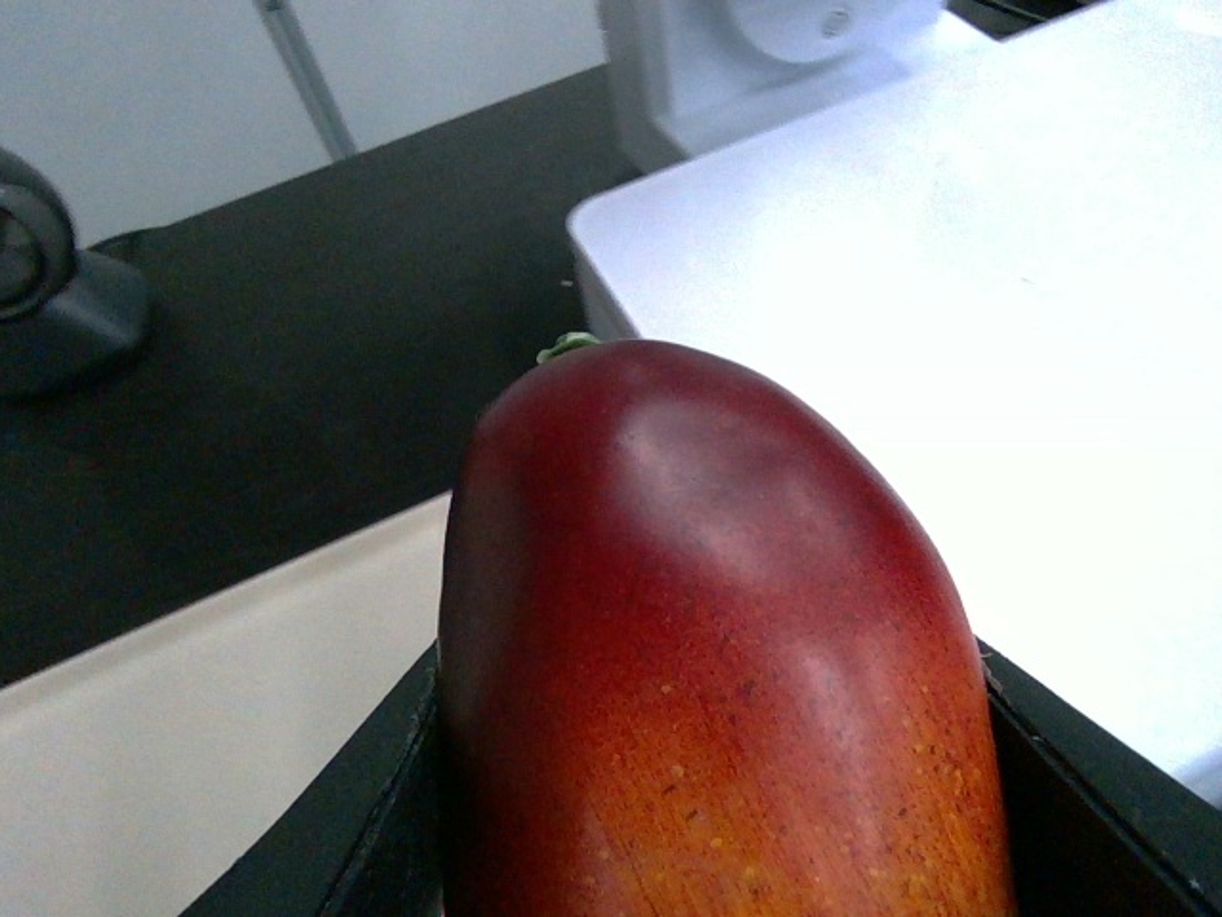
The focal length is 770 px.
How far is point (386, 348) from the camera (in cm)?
42.4
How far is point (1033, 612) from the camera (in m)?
0.191
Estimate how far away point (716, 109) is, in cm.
39.6
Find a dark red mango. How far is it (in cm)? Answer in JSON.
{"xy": [715, 705], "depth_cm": 6.8}
